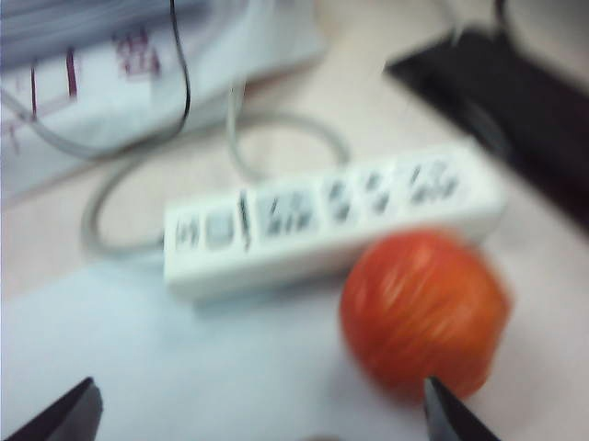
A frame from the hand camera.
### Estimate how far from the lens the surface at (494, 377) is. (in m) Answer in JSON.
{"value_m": 0.216}

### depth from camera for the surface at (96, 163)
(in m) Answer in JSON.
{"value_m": 0.327}

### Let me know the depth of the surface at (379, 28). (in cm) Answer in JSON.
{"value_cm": 41.2}

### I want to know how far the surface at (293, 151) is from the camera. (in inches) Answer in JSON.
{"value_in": 12.8}

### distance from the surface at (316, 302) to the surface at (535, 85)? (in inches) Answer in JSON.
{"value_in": 9.7}

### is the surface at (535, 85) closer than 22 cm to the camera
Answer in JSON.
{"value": false}

